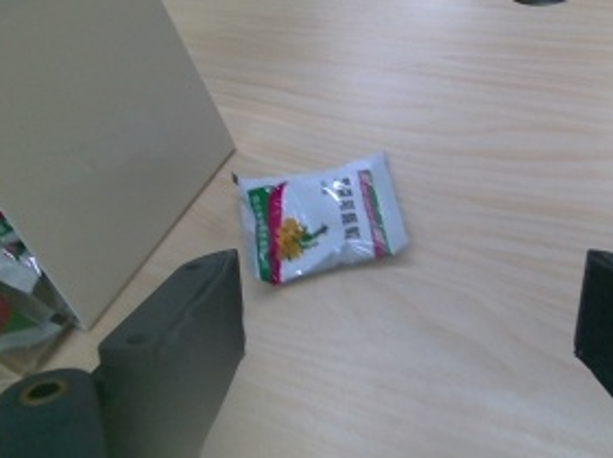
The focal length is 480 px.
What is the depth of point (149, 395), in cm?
6.7
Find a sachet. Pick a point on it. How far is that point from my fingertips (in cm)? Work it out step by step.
Where the fingertips would meet: pixel (405, 275), depth ~ 11.2 cm
Sachet: pixel (321, 217), depth ~ 22.5 cm
Forward = object depth - fingertip depth = 22.5 - 11.2 = 11.3 cm
Right of the fingertips ~ -3.1 cm
Down from the fingertips ~ -2.1 cm
Straight-line distance = sqrt(forward**2 + right**2 + down**2) = sqrt(11.3**2 + (-3.1)**2 + (-2.1)**2) = 11.9 cm
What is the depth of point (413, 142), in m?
0.255
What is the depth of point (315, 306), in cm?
20.4
